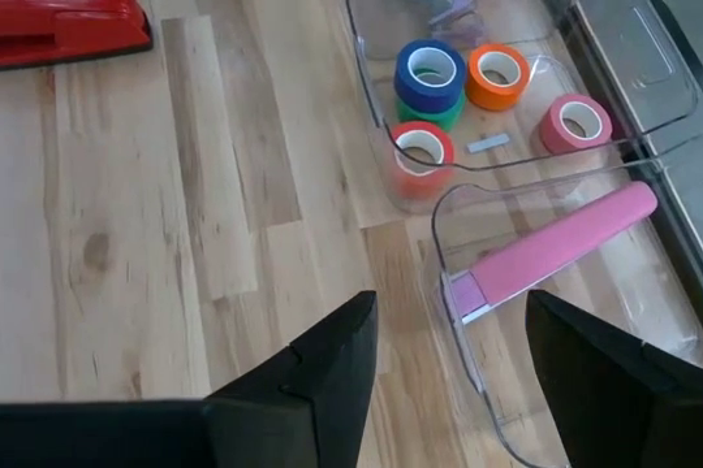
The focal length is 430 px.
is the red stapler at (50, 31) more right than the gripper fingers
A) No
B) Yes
A
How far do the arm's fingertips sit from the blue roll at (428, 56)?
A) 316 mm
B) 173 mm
A
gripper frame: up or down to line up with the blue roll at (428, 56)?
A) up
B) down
A
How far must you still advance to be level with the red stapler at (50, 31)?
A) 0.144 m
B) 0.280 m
B
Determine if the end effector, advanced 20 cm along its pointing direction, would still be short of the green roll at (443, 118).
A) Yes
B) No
A
